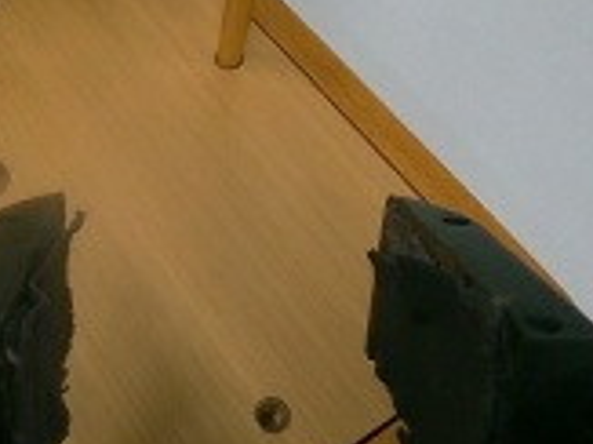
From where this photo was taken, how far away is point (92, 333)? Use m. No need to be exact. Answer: About 0.13 meters
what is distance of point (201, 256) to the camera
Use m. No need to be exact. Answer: About 0.15 meters
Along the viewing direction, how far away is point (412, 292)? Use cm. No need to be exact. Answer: About 9 centimeters
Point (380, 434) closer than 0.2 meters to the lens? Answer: Yes
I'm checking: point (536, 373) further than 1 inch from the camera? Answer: Yes
